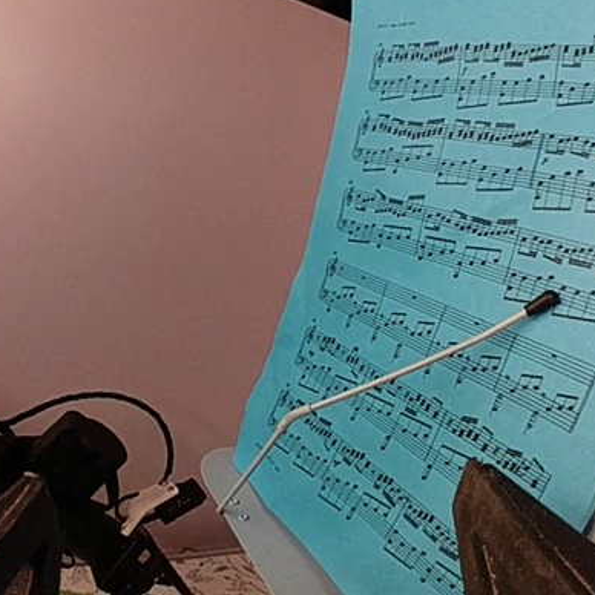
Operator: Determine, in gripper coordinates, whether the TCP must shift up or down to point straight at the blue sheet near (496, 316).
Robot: down
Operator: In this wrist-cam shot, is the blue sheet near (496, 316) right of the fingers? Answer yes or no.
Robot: yes
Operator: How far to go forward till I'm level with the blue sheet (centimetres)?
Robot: roughly 9.3 cm
